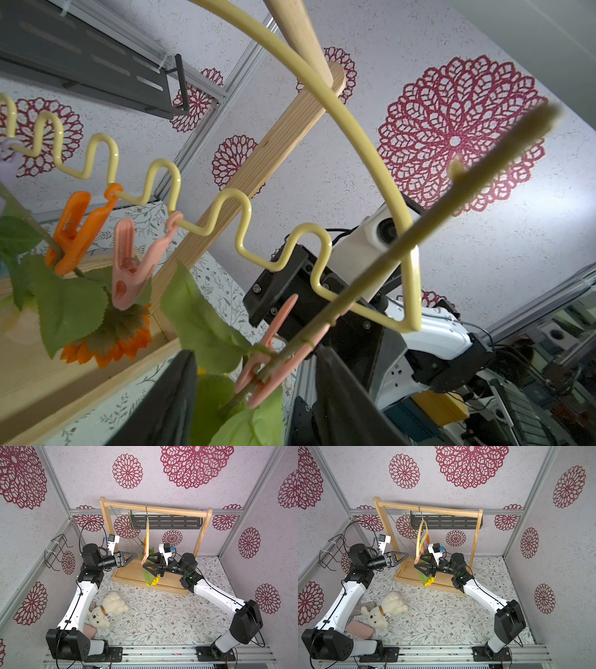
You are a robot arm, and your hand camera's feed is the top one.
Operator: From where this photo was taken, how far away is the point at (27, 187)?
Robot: Approximately 43.0 centimeters.
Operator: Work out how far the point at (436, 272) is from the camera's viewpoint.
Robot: Approximately 80.3 centimeters.
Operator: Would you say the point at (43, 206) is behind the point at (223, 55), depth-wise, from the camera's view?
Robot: No.
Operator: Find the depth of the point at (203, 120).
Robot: Approximately 78.8 centimeters.
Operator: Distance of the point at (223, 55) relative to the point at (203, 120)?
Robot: Approximately 20.8 centimeters.
